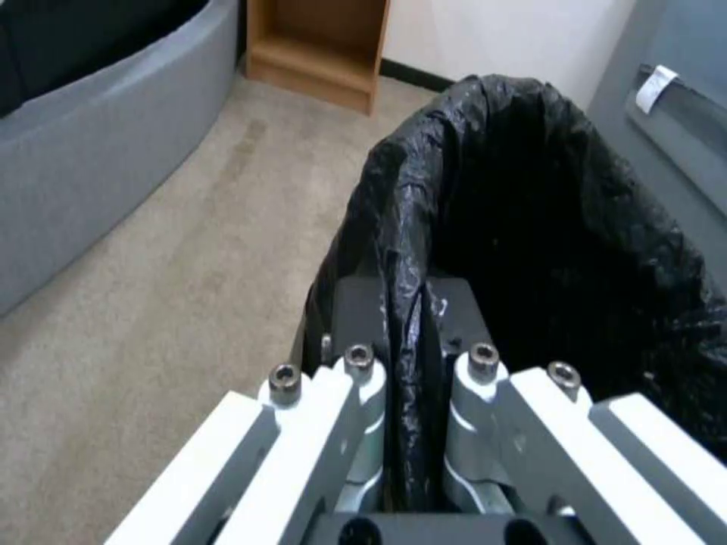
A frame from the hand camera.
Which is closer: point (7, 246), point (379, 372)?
point (379, 372)
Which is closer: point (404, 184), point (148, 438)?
point (404, 184)
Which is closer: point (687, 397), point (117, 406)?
point (687, 397)
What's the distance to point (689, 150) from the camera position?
91.2 cm
